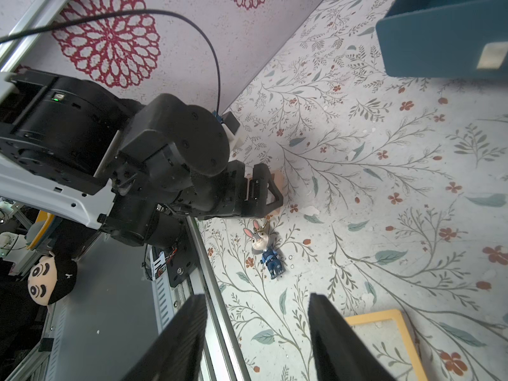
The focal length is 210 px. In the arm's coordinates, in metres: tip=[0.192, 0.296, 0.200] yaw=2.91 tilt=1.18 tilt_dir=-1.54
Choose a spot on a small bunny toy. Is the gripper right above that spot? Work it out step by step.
Small bunny toy: at (266, 250)
Going straight down, the gripper lands at: (354, 336)
Error right in the image ≈ -0.092 m
Error up in the image ≈ 0.099 m
Image right, in the arm's axes = (cos(yaw), sin(yaw)) = (cos(2.91), sin(2.91)) = (-0.973, 0.230)
Image up, in the arm's axes = (-sin(yaw), cos(yaw)) = (-0.230, -0.973)
Move = error right * image right + error up * image up = -0.092 * (-0.973, 0.230) + 0.099 * (-0.230, -0.973) = (0.067, -0.117) m
Goal = tip + move = (0.192, 0.296) + (0.067, -0.117) = (0.259, 0.179) m
Distance to move = sqrt(0.067^2 + (-0.117)^2) = 0.135 m
Lined up (within 0.02 m)? 0.135 >= 0.02, so no
